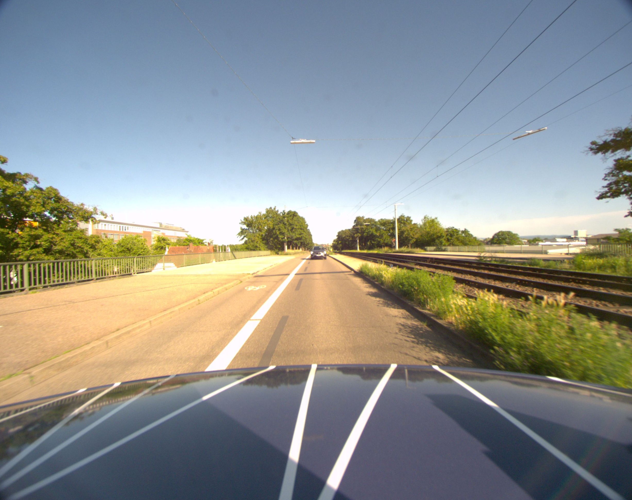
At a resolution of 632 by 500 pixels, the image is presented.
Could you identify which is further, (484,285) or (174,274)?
(174,274)

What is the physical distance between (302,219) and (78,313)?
5765 cm

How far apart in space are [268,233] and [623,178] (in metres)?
53.2

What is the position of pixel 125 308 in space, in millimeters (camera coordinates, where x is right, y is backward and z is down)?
(-5037, -6232, 1534)

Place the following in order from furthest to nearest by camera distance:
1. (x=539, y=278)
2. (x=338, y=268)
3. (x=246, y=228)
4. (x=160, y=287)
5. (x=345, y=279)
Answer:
(x=246, y=228), (x=338, y=268), (x=345, y=279), (x=160, y=287), (x=539, y=278)

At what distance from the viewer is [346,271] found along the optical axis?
570 inches

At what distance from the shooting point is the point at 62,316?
550 centimetres

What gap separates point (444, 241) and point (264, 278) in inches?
1774

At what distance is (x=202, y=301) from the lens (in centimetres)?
721

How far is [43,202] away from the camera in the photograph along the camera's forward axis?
10923 millimetres

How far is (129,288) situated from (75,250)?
23.7 ft

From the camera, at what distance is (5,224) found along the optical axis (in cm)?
1018

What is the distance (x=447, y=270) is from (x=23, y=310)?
15.5 meters

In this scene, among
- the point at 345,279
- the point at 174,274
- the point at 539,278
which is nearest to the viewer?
the point at 539,278

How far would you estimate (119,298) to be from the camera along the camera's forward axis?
733cm

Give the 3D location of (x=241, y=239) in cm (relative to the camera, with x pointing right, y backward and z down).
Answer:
(-1767, -5609, -264)

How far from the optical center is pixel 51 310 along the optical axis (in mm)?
5968

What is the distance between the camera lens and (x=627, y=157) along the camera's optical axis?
45.0 ft

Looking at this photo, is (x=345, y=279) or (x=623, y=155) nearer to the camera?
(x=345, y=279)

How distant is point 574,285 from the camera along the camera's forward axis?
22.5 feet

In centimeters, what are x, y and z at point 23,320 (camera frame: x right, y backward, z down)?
(-654, -526, 155)

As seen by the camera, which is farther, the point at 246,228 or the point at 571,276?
the point at 246,228

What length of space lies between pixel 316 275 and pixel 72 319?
30.6 feet
